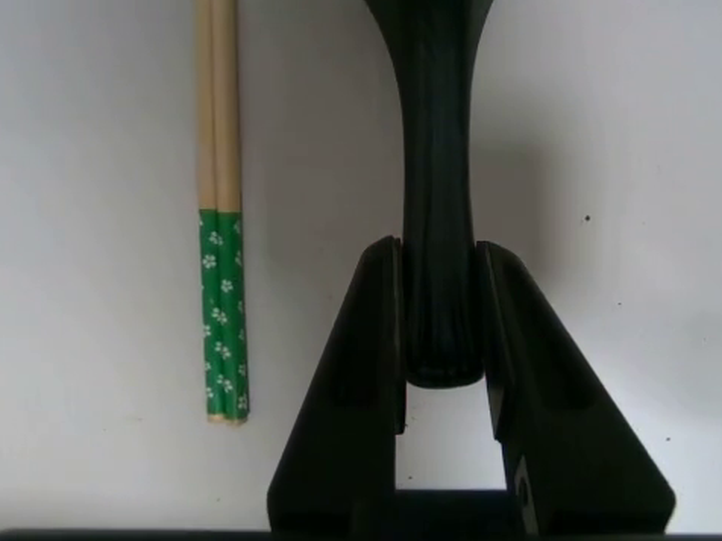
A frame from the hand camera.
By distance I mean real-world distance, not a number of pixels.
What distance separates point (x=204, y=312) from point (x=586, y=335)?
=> Measured point to point, point (x=204, y=312) and point (x=586, y=335) are 14.0cm apart.
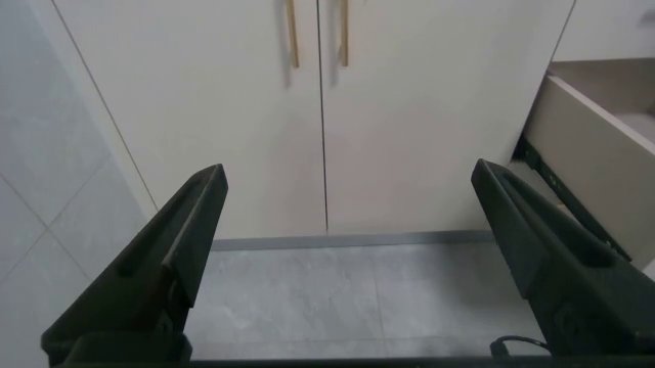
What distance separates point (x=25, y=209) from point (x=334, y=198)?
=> Measured point to point, point (x=25, y=209) and point (x=334, y=198) are 56.9cm apart.
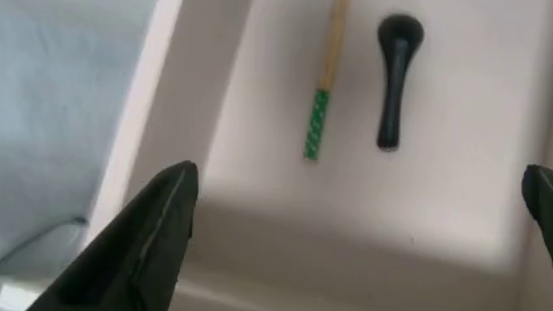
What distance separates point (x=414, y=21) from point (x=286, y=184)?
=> Measured point to point, point (x=414, y=21) and point (x=286, y=184) are 21.4cm apart.
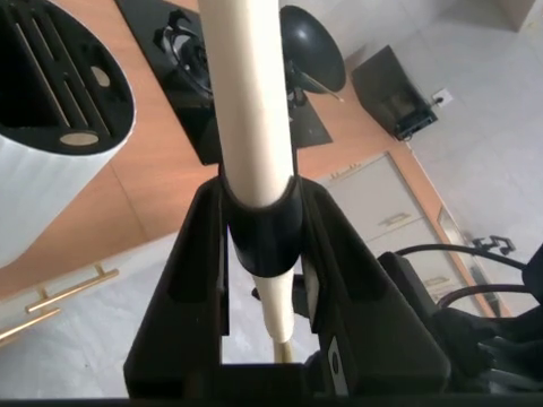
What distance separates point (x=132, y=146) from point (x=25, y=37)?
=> Measured point to point, point (x=132, y=146) and point (x=25, y=37) are 32.2cm apart.
